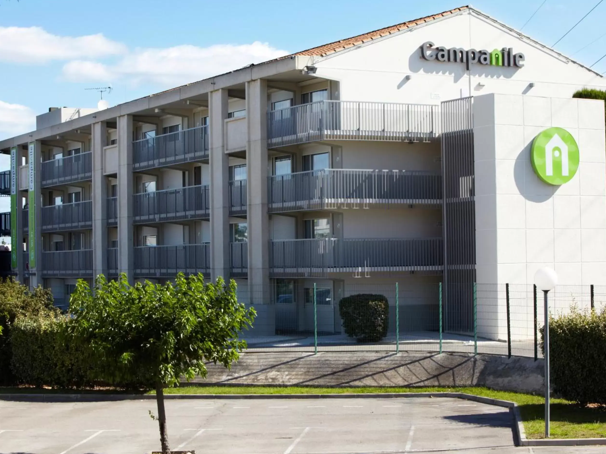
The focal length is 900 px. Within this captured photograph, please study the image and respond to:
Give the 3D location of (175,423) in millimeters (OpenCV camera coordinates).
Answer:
(-2924, 4513, 20804)

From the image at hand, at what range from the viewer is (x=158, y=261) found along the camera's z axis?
138 feet

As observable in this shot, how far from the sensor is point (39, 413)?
23487 millimetres

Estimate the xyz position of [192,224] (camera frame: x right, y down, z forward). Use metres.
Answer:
(-5.15, -0.10, 42.10)

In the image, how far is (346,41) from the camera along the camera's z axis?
35.6 metres

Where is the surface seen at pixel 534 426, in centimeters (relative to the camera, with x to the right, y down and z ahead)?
(445, 385, 1731)

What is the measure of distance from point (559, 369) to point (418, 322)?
10.4 m

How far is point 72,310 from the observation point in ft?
58.6

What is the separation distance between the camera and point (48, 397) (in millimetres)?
26216

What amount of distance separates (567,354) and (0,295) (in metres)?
18.4

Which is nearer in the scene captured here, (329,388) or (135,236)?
(329,388)

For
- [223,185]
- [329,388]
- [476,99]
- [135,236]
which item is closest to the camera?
[329,388]

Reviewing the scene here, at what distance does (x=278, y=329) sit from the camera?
34172 mm

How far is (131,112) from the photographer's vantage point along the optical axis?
140 feet

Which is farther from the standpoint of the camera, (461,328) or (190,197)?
(190,197)

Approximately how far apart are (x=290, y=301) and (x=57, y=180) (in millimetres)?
20589

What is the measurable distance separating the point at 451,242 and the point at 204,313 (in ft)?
55.0

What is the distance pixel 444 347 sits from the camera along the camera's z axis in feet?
88.0

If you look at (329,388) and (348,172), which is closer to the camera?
(329,388)

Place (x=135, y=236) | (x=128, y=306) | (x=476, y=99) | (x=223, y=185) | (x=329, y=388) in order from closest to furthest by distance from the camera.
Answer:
(x=128, y=306)
(x=329, y=388)
(x=476, y=99)
(x=223, y=185)
(x=135, y=236)

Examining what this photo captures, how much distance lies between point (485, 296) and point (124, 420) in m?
13.0

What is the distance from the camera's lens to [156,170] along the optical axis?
43588mm

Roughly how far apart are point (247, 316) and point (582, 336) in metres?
7.22
